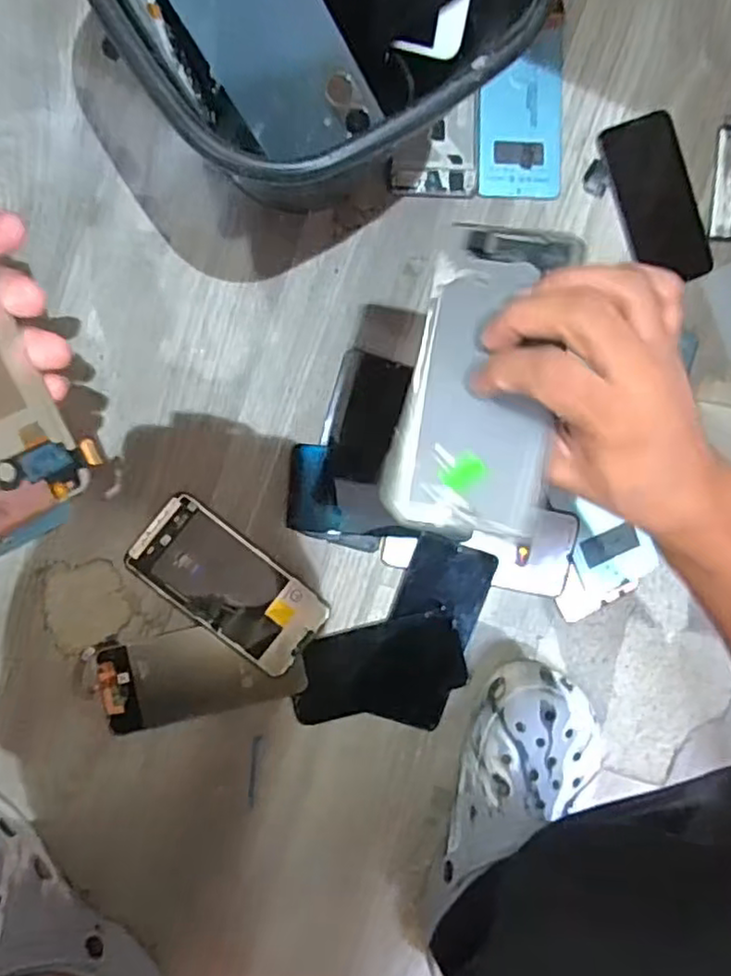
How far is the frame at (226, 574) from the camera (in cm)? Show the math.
Edges: (147, 525), (302, 649)
Real size across the view ≈ 15.7 cm
Size in the image = √((302 - 147)² + (649 - 525)²) = 198 px
Focal length ≈ 660 px
Depth = focal length · real size / size in the image = 660 · 15.7 / 198 = 52.3 cm
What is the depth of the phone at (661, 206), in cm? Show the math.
Edges: (635, 118), (685, 282)
Real size across the view ≈ 14.5 cm
Size in the image = √((685 - 635)² + (282 - 118)²) = 171 px
Depth = focal length · real size / size in the image = 660 · 14.5 / 171 = 56.0 cm
